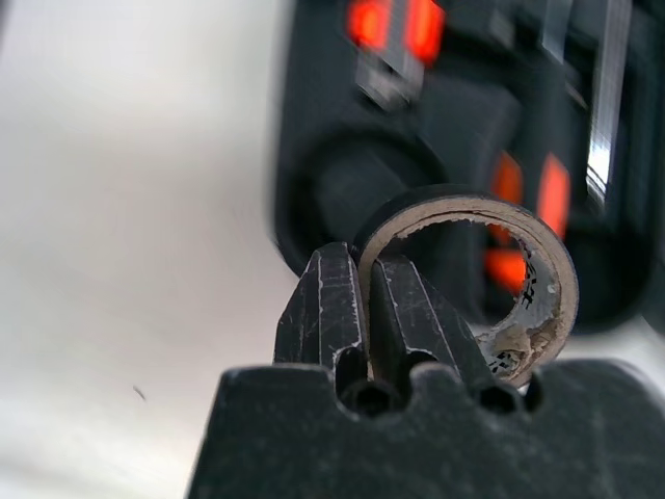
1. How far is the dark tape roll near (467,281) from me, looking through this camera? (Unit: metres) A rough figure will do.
Approximately 0.13 metres.
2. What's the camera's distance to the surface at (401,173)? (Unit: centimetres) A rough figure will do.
The depth is 14 centimetres.
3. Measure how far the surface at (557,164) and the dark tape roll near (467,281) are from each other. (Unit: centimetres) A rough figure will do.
Straight line: 6 centimetres.
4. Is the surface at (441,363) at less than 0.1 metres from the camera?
Yes
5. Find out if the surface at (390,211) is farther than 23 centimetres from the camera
No
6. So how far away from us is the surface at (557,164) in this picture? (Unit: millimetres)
Estimated at 143 millimetres.
